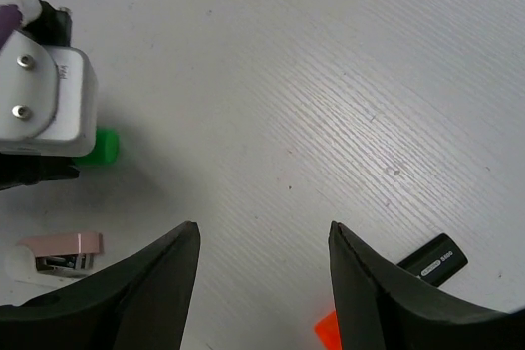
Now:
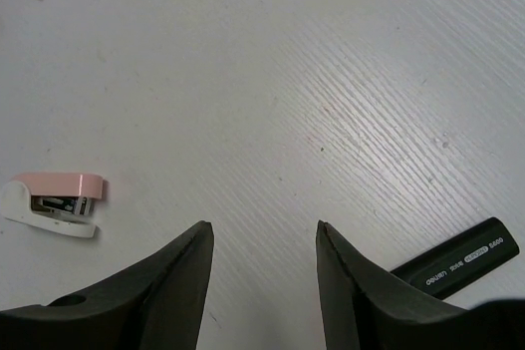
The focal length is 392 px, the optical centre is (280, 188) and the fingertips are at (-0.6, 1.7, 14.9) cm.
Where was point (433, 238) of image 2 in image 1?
[395, 256]
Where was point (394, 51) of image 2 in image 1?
[344, 94]
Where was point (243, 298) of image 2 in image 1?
[236, 328]
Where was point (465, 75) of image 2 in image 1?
[407, 109]
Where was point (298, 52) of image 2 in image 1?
[260, 103]
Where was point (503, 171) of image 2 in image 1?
[448, 190]
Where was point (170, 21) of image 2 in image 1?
[144, 85]
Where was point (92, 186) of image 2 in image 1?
[89, 243]
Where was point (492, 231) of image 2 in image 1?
[443, 246]
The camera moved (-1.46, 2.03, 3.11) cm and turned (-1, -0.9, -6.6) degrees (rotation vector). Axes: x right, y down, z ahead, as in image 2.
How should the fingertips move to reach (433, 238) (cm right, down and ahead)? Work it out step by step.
In image 1: (395, 256)
Lens distortion: small
Corrected for the turn = (395, 256) rotated by (1, 0.9, 6.6) degrees = (393, 262)
Shift in x = 393 − 433 = -40 px
Pixels from centre = 393 − 280 = 113 px
Depth = (focal length × move right − pixels from centre × move ahead) ÷ shift = (392 × (-1.46) − 113 × 3.11) ÷ (-40) = (-572.32 − 351.43) ÷ (-40) = -923.75 ÷ (-40) = 23.1 cm
Right of the camera = (x − centre x) × depth ÷ focal length = (433 − 280) × 23.1 ÷ 392 = 9.0 cm
Down from the camera = (y − centre y) × depth ÷ focal length = (238 − 188) × 23.1 ÷ 392 = 2.9 cm
Offset = (right, down, depth) − fingertips = (9.0, 2.9, 23.1) − (-0.6, 1.7, 14.9) = (9.6, 1.2, 8.2) cm
Is that point where the fingertips would close? no
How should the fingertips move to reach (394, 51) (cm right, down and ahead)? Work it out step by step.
In image 1: (344, 94)
Lens distortion: small
Corrected for the turn = (344, 94) rotated by (1, 0.9, 6.6) degrees = (361, 95)
Shift in y = 95 − 51 = 44 px
Pixels from centre = 95 − 188 = -93 px
Depth = (focal length × move down − pixels from centre × move ahead) ÷ shift = (392 × 2.03 − (-93) × 3.11) ÷ 44 = (795.76 − (-289.23)) ÷ 44 = 1084.99 ÷ 44 = 24.7 cm
Right of the camera = (x − centre x) × depth ÷ focal length = (394 − 280) × 24.7 ÷ 392 = 7.2 cm
Down from the camera = (y − centre y) × depth ÷ focal length = (51 − 188) × 24.7 ÷ 392 = -8.6 cm
Offset = (right, down, depth) − fingertips = (7.2, -8.6, 24.7) − (-0.6, 1.7, 14.9) = (7.8, -10.3, 9.8) cm
Is that point where the fingertips would close? no
